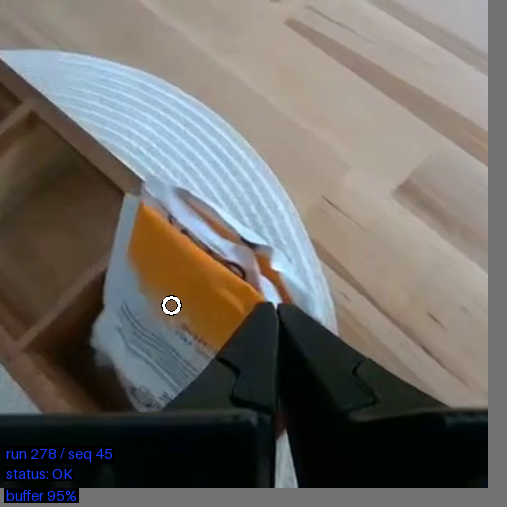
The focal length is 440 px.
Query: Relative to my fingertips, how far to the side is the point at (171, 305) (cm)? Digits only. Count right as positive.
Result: -3.1
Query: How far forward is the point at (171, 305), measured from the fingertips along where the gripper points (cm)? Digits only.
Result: 2.0
